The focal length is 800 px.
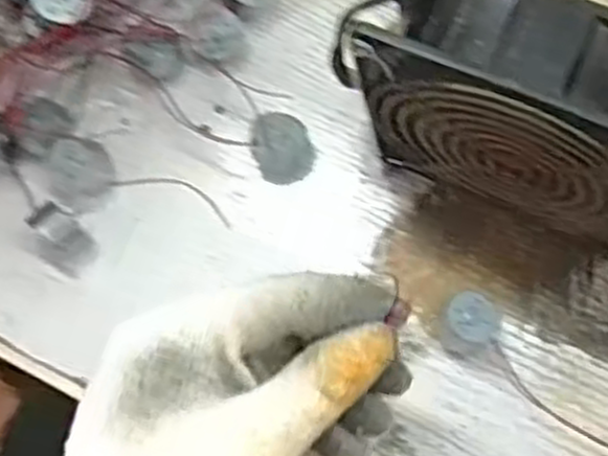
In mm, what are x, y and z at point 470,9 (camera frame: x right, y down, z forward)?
(56, -73, 261)

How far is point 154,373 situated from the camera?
255mm

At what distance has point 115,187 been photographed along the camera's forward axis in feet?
1.24

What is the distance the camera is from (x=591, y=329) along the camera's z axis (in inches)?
12.97

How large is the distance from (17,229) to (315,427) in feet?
0.62

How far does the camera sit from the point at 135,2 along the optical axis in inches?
15.70

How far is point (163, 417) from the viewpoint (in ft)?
0.82

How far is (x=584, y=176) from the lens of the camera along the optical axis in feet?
0.90

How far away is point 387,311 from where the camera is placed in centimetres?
26.8

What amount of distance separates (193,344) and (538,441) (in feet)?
0.50

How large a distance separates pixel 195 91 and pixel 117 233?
2.90 inches

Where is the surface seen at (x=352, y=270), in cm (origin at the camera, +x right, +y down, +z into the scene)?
(2.3, 1.9, 35.8)

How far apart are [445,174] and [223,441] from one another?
0.478 feet

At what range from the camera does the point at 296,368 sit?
261 mm

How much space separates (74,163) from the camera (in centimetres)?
37.3

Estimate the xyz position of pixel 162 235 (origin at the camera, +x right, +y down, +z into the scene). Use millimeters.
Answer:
(-59, 3, 376)

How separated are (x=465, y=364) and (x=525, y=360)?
0.087ft

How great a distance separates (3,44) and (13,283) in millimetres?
107
